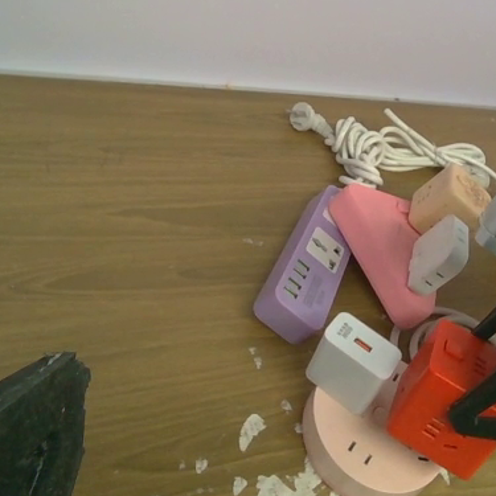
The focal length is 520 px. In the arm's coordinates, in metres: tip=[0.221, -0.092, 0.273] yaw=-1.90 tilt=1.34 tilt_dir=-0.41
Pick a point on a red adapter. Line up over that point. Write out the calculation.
Red adapter: at (462, 389)
Going straight down, the gripper lands: below the picture
Error right in the picture ~ 0.128 m
Error up in the picture ~ 0.105 m
Picture right, in the arm's axes = (cos(yaw), sin(yaw)) = (cos(-1.90), sin(-1.90)) = (-0.323, -0.946)
Picture up, in the arm's axes = (-sin(yaw), cos(yaw)) = (0.946, -0.323)
Move = error right * picture right + error up * picture up = 0.128 * (-0.323, -0.946) + 0.105 * (0.946, -0.323) = (0.058, -0.155) m
New position = tip + move = (0.221, -0.092) + (0.058, -0.155) = (0.279, -0.247) m
Length of the move = sqrt(0.058**2 + (-0.155)**2) = 0.165 m
Lined up before the move (within 0.02 m)? 0.165 >= 0.02, so no
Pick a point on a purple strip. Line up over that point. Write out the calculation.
Purple strip: at (302, 270)
Going straight down, the gripper lands: below the picture
Error right in the picture ~ 0.049 m
Error up in the picture ~ 0.234 m
Picture right, in the arm's axes = (cos(yaw), sin(yaw)) = (cos(-1.90), sin(-1.90)) = (-0.323, -0.946)
Picture up, in the arm's axes = (-sin(yaw), cos(yaw)) = (0.946, -0.323)
Move = error right * picture right + error up * picture up = 0.049 * (-0.323, -0.946) + 0.234 * (0.946, -0.323) = (0.206, -0.122) m
New position = tip + move = (0.221, -0.092) + (0.206, -0.122) = (0.427, -0.214) m
Length of the move = sqrt(0.206**2 + (-0.122)**2) = 0.239 m
Lined up before the move (within 0.02 m)? 0.239 >= 0.02, so no
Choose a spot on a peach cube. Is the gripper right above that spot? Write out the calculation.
Peach cube: at (450, 195)
Going straight down, the gripper lands: below the picture
Error right in the picture ~ 0.168 m
Error up in the picture ~ 0.307 m
Picture right, in the arm's axes = (cos(yaw), sin(yaw)) = (cos(-1.90), sin(-1.90)) = (-0.323, -0.946)
Picture up, in the arm's axes = (-sin(yaw), cos(yaw)) = (0.946, -0.323)
Move = error right * picture right + error up * picture up = 0.168 * (-0.323, -0.946) + 0.307 * (0.946, -0.323) = (0.236, -0.258) m
New position = tip + move = (0.221, -0.092) + (0.236, -0.258) = (0.457, -0.350) m
Length of the move = sqrt(0.236**2 + (-0.258)**2) = 0.350 m
Lined up (within 0.02 m)? 0.350 >= 0.02, so no
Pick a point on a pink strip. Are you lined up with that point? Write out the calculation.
Pink strip: at (388, 251)
Going straight down, the gripper lands: below the picture
Error right in the picture ~ 0.120 m
Error up in the picture ~ 0.263 m
Picture right, in the arm's axes = (cos(yaw), sin(yaw)) = (cos(-1.90), sin(-1.90)) = (-0.323, -0.946)
Picture up, in the arm's axes = (-sin(yaw), cos(yaw)) = (0.946, -0.323)
Move = error right * picture right + error up * picture up = 0.120 * (-0.323, -0.946) + 0.263 * (0.946, -0.323) = (0.210, -0.198) m
New position = tip + move = (0.221, -0.092) + (0.210, -0.198) = (0.431, -0.290) m
Length of the move = sqrt(0.210**2 + (-0.198)**2) = 0.289 m
Lined up (within 0.02 m)? 0.289 >= 0.02, so no
